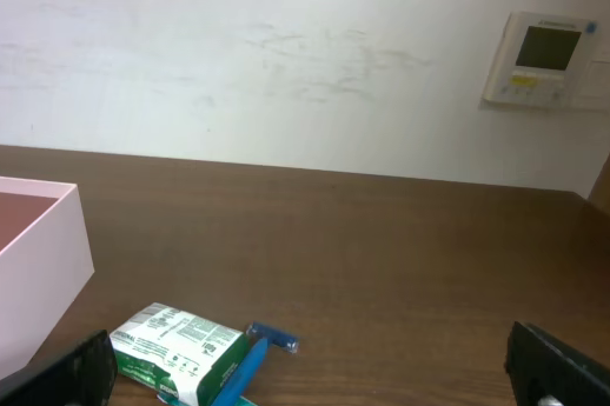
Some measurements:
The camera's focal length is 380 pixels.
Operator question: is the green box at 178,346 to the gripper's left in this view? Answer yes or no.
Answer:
Yes.
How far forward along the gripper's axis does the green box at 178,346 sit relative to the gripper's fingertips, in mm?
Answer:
119
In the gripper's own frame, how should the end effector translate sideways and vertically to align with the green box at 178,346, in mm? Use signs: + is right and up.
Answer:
(-79, -115)
